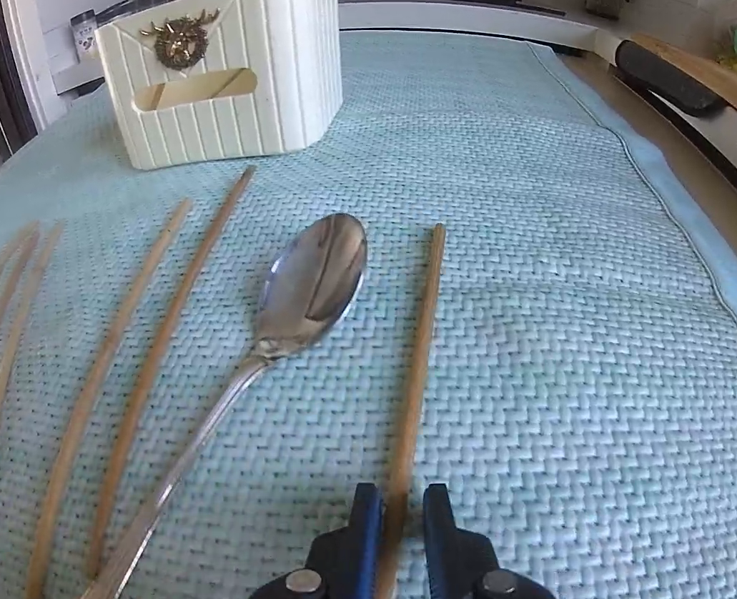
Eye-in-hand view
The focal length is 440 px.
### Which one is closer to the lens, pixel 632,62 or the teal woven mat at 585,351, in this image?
Measured from the camera, the closer of pixel 632,62 and the teal woven mat at 585,351 is the teal woven mat at 585,351.

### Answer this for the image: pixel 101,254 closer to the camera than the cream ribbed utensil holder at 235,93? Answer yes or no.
Yes.

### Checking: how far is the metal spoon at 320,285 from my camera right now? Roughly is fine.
The estimated depth of the metal spoon at 320,285 from the camera is 16 centimetres.

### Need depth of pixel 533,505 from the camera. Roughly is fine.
Looking through the camera, pixel 533,505 is about 11 centimetres away.

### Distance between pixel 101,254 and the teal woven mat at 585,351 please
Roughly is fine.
Taking depth into account, pixel 101,254 and the teal woven mat at 585,351 are 25 centimetres apart.

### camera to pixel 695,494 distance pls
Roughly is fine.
The z-distance from the camera to pixel 695,494 is 11 centimetres.

